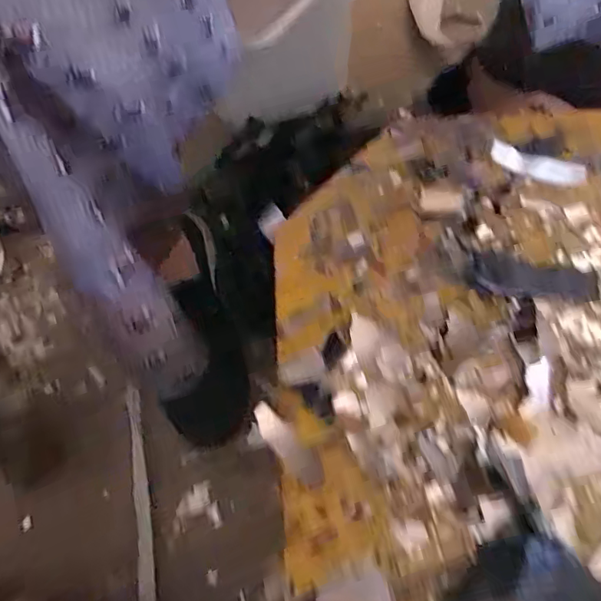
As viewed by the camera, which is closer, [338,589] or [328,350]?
[338,589]

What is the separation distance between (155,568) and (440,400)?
13.53 inches

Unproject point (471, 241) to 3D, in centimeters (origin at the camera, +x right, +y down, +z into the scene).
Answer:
(10.2, -3.7, 29.0)

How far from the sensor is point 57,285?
2.017 feet

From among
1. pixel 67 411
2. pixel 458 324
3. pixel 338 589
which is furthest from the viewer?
pixel 67 411

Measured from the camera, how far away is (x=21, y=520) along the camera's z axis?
1.707 feet

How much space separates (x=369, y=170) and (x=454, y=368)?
135 mm

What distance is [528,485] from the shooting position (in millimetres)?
242

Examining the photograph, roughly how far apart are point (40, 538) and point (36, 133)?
460mm

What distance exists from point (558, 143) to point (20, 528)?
558 millimetres

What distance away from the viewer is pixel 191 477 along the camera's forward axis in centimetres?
52.2

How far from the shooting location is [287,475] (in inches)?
9.92

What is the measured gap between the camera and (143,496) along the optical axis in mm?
506

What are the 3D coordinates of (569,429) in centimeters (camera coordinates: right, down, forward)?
(13.2, 6.0, 25.1)

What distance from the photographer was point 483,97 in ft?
1.67

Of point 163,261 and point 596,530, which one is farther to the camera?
point 163,261

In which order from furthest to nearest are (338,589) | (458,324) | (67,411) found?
(67,411) > (458,324) > (338,589)

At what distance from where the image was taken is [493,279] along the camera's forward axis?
279 millimetres

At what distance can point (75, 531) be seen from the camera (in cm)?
52.6

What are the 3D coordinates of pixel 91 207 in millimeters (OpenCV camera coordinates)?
(-81, -39, 204)

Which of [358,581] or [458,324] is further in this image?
[458,324]

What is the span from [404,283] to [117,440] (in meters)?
0.38

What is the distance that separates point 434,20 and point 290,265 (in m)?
0.66
